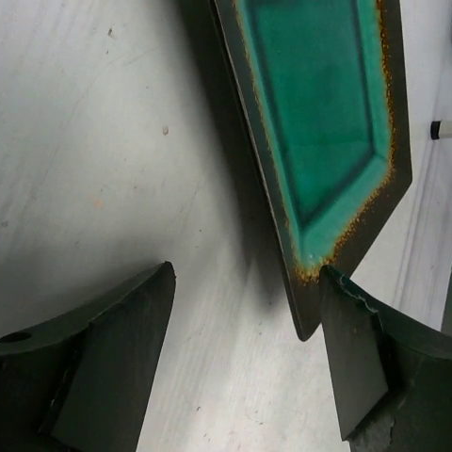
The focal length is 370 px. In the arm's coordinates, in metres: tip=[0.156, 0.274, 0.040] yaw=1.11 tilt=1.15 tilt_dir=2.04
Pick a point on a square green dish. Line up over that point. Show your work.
Square green dish: at (318, 70)
Spot straight below the gripper: (197, 265)
Offset right in the picture ≈ 0.080 m
Offset up in the picture ≈ 0.106 m
Picture right, in the arm's axes = (cos(yaw), sin(yaw)) = (cos(1.11), sin(1.11)) = (0.445, 0.896)
Picture up, in the arm's axes = (-sin(yaw), cos(yaw)) = (-0.896, 0.445)
Move = offset right × picture right + offset up × picture up = 0.080 × (0.445, 0.896) + 0.106 × (-0.896, 0.445) = (-0.059, 0.119) m
Target = tip + move = (0.156, 0.274) + (-0.059, 0.119) = (0.097, 0.393) m
Distance to move = √((-0.059)² + 0.119²) = 0.133 m
Lined up before the move (within 0.02 m)? 0.133 ≥ 0.02, so no
